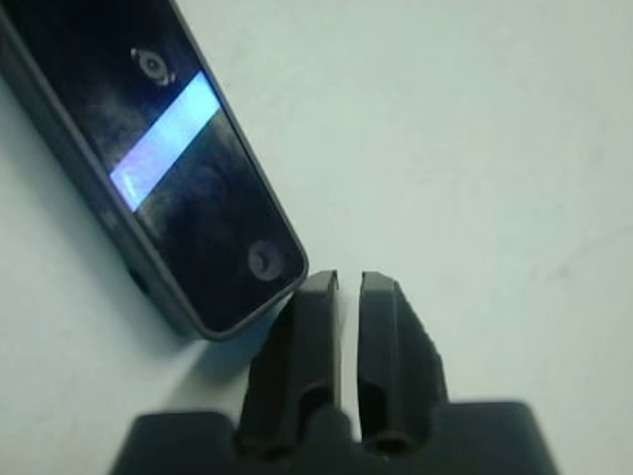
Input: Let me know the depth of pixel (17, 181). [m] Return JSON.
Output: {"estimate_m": 0.088}
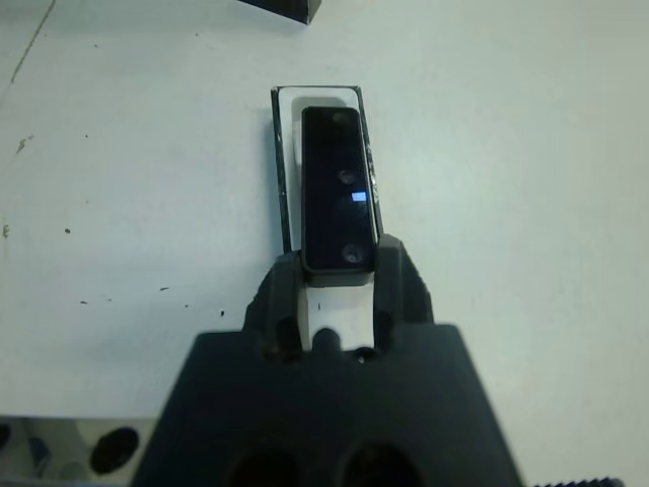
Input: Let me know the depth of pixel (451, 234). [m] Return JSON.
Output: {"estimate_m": 0.176}
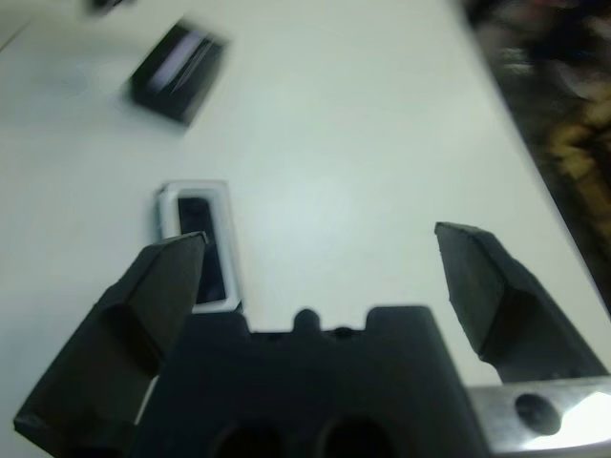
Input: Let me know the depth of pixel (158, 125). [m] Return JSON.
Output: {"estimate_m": 0.248}
